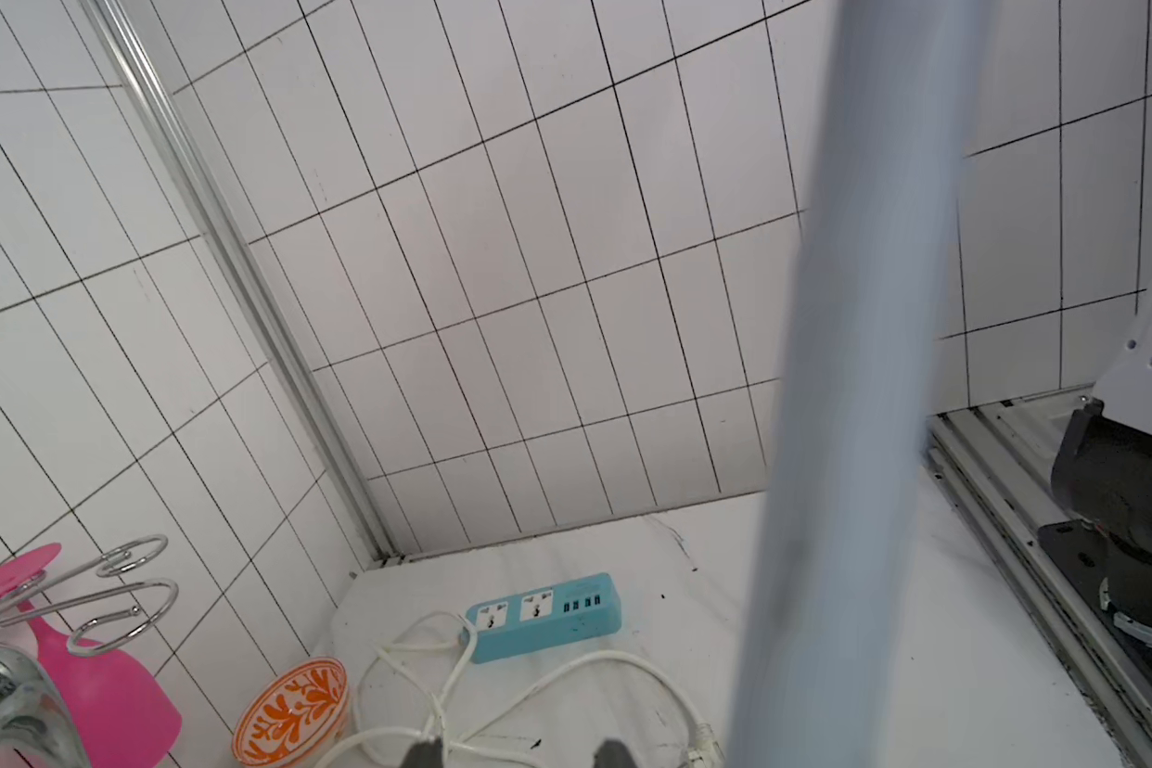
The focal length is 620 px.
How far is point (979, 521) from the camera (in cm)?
54.2
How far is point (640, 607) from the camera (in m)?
0.600
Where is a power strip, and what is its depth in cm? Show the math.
Position in the image: (569, 612)
Edges: (478, 632), (618, 600)
Size in the image = sqrt((618 - 478)^2 + (632 - 600)^2) = 144 px
Real size ≈ 13.5 cm
Depth = focal length * real size / size in the image = 620 * 13.5 / 144 = 58.1 cm
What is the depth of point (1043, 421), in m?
0.604
